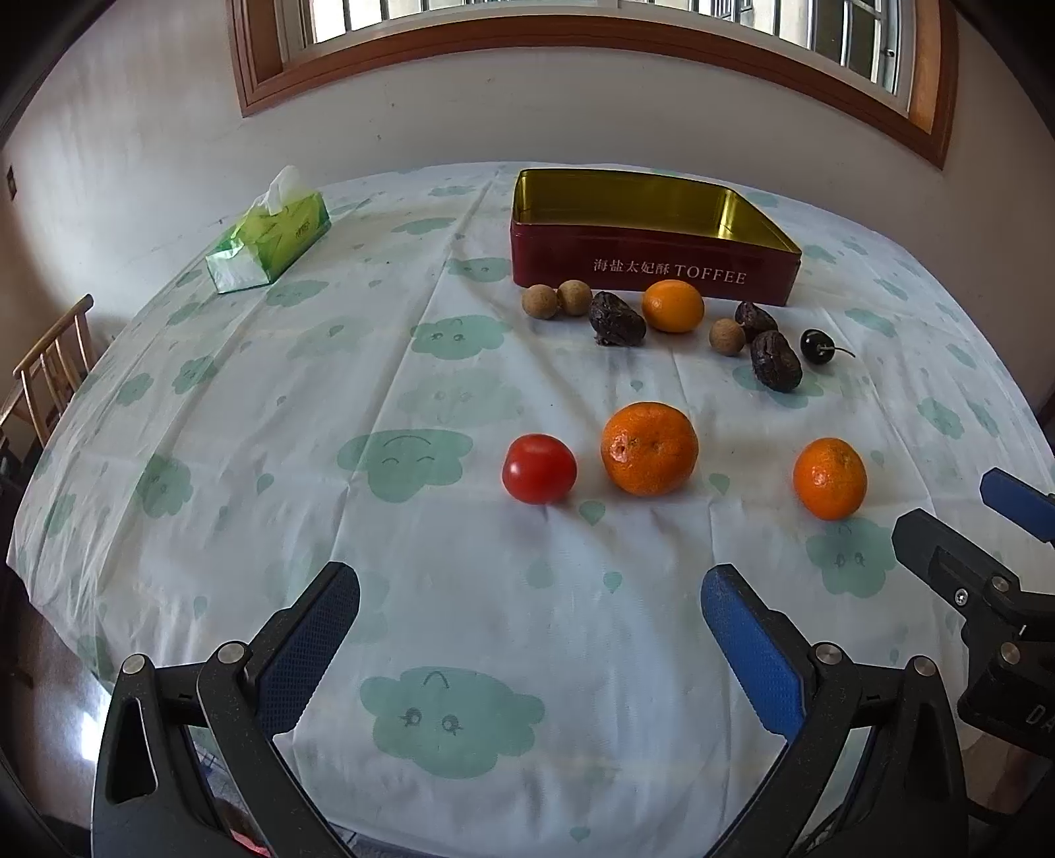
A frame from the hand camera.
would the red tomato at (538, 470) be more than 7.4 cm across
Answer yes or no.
no
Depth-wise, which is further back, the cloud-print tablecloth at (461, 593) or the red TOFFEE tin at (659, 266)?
the red TOFFEE tin
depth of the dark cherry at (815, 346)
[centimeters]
22.7 cm
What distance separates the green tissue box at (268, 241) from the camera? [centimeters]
30.6 cm
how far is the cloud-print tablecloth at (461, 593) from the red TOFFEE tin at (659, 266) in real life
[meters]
0.248 m
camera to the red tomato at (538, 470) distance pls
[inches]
6.4 in
